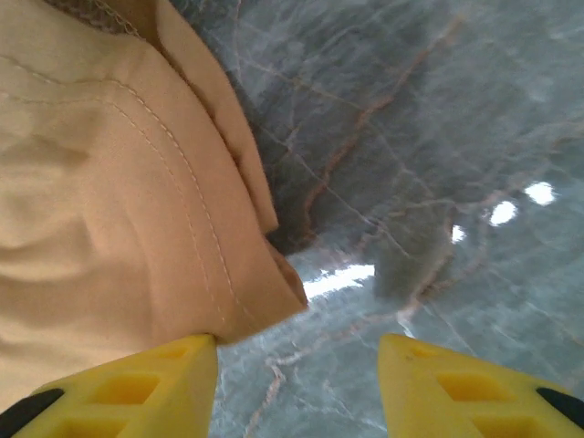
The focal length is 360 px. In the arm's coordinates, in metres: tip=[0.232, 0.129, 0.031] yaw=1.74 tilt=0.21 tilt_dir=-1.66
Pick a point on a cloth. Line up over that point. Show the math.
Cloth: at (137, 209)
Where the gripper would land: (310, 304)
Gap right in the picture ≈ -0.047 m
Gap up in the picture ≈ 0.032 m
Picture right, in the arm's axes = (cos(yaw), sin(yaw)) = (cos(1.74), sin(1.74)) = (-0.168, 0.986)
Picture up, in the arm's axes = (-sin(yaw), cos(yaw)) = (-0.986, -0.168)
Move = gap right × picture right + gap up × picture up = -0.047 × (-0.168, 0.986) + 0.032 × (-0.986, -0.168) = (-0.024, -0.052) m
New position = tip + move = (0.232, 0.129) + (-0.024, -0.052) = (0.208, 0.077) m
Distance to move = √((-0.024)² + (-0.052)²) = 0.057 m
Lined up to begin with (within 0.02 m)? 0.057 ≥ 0.02, so no
